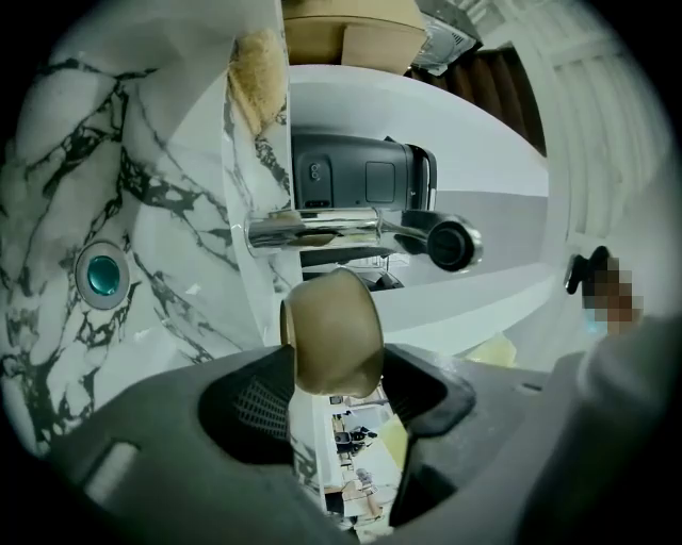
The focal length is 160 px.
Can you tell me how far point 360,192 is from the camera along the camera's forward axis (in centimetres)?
57.3

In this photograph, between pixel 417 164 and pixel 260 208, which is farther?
pixel 417 164

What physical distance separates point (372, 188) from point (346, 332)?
0.61 m

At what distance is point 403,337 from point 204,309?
440 millimetres

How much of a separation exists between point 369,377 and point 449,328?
0.48m

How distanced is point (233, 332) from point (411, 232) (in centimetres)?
21.0

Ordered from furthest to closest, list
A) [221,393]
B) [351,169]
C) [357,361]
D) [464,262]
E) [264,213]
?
[351,169] > [264,213] > [464,262] > [357,361] > [221,393]

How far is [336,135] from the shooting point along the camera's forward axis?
1.744 ft

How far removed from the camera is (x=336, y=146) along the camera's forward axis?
0.51 m

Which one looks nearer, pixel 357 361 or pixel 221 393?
pixel 221 393

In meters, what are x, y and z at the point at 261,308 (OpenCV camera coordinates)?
(-0.089, 0.045, 0.169)

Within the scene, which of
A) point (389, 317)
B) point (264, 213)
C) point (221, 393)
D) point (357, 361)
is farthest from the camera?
point (389, 317)

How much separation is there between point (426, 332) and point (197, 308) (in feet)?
1.67

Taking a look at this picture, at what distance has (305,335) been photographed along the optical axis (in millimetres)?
85

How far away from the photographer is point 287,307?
0.09m

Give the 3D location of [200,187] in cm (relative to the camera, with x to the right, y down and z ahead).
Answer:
(-11.2, -6.5, 9.7)

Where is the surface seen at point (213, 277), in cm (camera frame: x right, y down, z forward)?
(-11.5, 0.8, 12.5)

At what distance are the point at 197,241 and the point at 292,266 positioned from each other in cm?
12.8

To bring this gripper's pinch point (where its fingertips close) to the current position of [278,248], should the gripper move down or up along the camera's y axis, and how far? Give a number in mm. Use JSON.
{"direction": "up", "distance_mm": 74}

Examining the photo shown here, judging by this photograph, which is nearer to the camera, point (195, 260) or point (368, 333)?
point (368, 333)

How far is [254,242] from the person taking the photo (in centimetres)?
14.7

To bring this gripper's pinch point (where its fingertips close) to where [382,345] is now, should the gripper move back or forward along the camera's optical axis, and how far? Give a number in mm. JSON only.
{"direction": "back", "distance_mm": 25}

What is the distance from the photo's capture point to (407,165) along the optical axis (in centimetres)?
55.9

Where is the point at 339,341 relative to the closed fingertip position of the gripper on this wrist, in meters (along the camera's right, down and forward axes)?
(-0.008, -0.013, -0.026)

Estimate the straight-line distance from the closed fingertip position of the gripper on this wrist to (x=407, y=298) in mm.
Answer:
558

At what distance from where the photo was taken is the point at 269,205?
17.6 centimetres

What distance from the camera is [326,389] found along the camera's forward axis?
8.3cm
